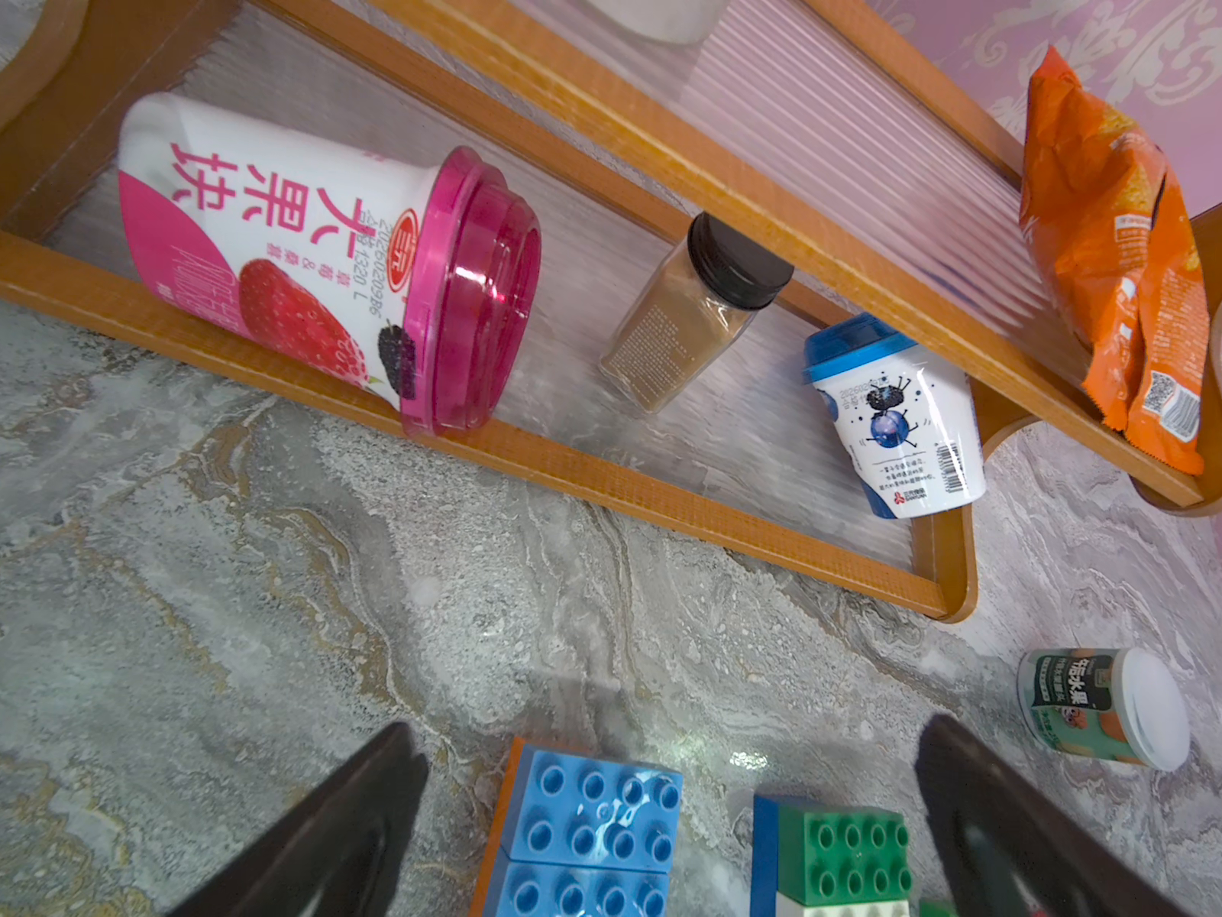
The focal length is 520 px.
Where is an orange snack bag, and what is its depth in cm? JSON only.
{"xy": [1097, 173], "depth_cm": 20.3}
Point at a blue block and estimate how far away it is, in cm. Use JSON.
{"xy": [593, 813], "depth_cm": 19.0}
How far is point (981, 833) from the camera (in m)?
0.08
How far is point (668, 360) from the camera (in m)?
0.24
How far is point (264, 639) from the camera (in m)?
0.19
